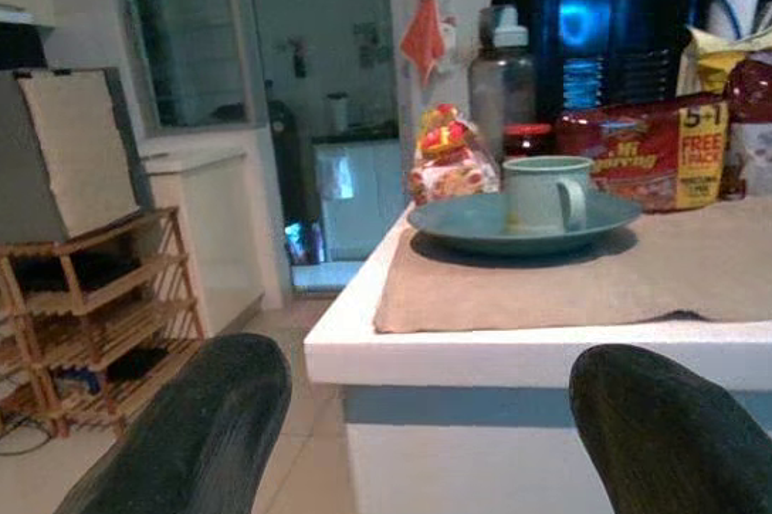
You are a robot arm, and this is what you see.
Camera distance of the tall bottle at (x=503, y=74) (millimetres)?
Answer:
746
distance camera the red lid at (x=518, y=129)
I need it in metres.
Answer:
0.720
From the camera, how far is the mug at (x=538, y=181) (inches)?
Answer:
19.9
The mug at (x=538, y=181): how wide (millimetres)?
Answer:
69
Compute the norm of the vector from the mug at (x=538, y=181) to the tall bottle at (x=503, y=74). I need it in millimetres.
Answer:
306
